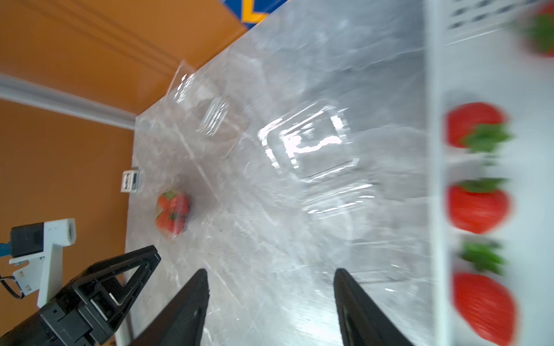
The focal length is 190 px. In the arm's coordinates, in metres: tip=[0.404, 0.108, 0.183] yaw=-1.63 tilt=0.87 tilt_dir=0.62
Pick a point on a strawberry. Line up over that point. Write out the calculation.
Strawberry: at (477, 202)
Going straight down, the gripper lands at: (358, 236)
Offset right in the picture ~ 0.098 m
Offset up in the picture ~ 0.036 m
Picture right, in the arm's axes = (cos(yaw), sin(yaw)) = (cos(-1.63), sin(-1.63)) = (-0.059, -0.998)
Picture up, in the arm's axes = (-sin(yaw), cos(yaw)) = (0.998, -0.059)
Move = offset right * picture right + offset up * picture up = 0.098 * (-0.059, -0.998) + 0.036 * (0.998, -0.059) = (0.030, -0.100) m
Goal = tip + move = (0.404, 0.108) + (0.030, -0.100) = (0.434, 0.008) m
Distance to move = sqrt(0.030**2 + (-0.100)**2) = 0.104 m
Lined up already (within 0.02 m)? 0.104 >= 0.02, so no
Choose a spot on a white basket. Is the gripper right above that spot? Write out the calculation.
White basket: at (482, 65)
Going straight down, the gripper lands at: (358, 236)
Offset right in the picture ~ 0.120 m
Offset up in the picture ~ 0.153 m
Picture right, in the arm's axes = (cos(yaw), sin(yaw)) = (cos(-1.63), sin(-1.63)) = (-0.059, -0.998)
Picture up, in the arm's axes = (-sin(yaw), cos(yaw)) = (0.998, -0.059)
Move = offset right * picture right + offset up * picture up = 0.120 * (-0.059, -0.998) + 0.153 * (0.998, -0.059) = (0.146, -0.129) m
Goal = tip + move = (0.404, 0.108) + (0.146, -0.129) = (0.550, -0.021) m
Distance to move = sqrt(0.146**2 + (-0.129)**2) = 0.195 m
Lined up (within 0.02 m)? 0.195 >= 0.02, so no
